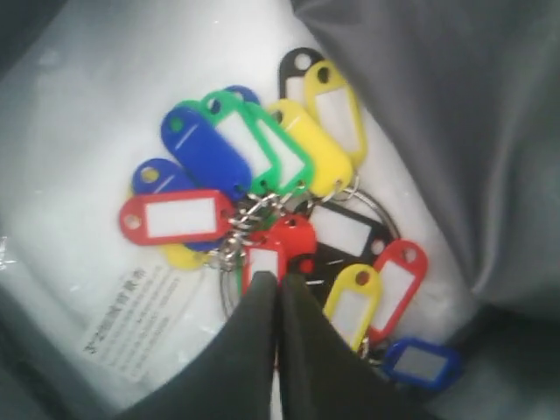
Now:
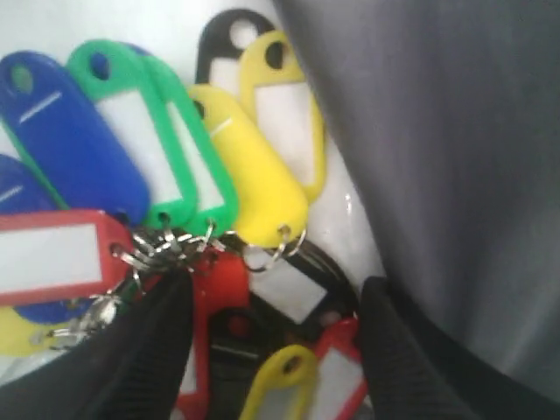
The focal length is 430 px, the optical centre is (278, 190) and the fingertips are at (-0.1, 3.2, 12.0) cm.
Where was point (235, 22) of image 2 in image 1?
[297, 55]
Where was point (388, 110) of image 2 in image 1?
[395, 88]
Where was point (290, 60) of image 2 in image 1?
[333, 76]
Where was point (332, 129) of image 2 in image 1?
[366, 106]
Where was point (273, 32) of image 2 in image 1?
[320, 62]
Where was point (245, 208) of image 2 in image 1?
[312, 171]
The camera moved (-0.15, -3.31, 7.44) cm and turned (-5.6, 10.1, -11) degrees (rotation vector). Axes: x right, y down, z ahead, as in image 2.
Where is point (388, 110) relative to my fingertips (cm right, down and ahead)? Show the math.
In image 1: (395, 88)
Lens distortion: small
Corrected for the turn = (395, 88) rotated by (5.6, -10.1, 11) degrees = (340, 64)
Shift in x = 340 - 388 = -48 px
Pixels from centre = 340 - 278 = 62 px
Depth = (focal length · move right - pixels from centre · move ahead) / shift = (430 · (-0.15) - 62 · 7.44) / (-48) = (-64.5 - 461.28) / (-48) = -525.78 / (-48) = 11.0 cm
Right of the camera = (x - centre x) · depth / focal length = (388 - 278) · 11.0 / 430 = 2.8 cm
Down from the camera = (y - centre y) · depth / focal length = (110 - 190) · 11.0 / 430 = -2.0 cm
Offset = (right, down, depth) - fingertips = (2.8, -2.0, 11.0) - (-0.1, 3.2, 12.0) = (2.9, -5.2, -1.0) cm
Between the fingers? no
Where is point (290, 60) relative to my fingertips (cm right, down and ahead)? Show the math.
In image 1: (333, 76)
Lens distortion: small
Corrected for the turn = (333, 76) rotated by (5.6, -10.1, 11) degrees = (283, 37)
Shift in y = 37 - 60 = -23 px
Pixels from centre = 37 - 190 = -153 px
Depth = (focal length · move down - pixels from centre · move ahead) / shift = (430 · (-3.31) - (-153) · 7.44) / (-23) = (-1423.3 - (-1138.32)) / (-23) = -284.98 / (-23) = 12.4 cm
Right of the camera = (x - centre x) · depth / focal length = (290 - 278) · 12.4 / 430 = 0.3 cm
Down from the camera = (y - centre y) · depth / focal length = (60 - 190) · 12.4 / 430 = -3.7 cm
Offset = (right, down, depth) - fingertips = (0.3, -3.7, 12.4) - (-0.1, 3.2, 12.0) = (0.4, -6.9, 0.4) cm
Between the fingers? no
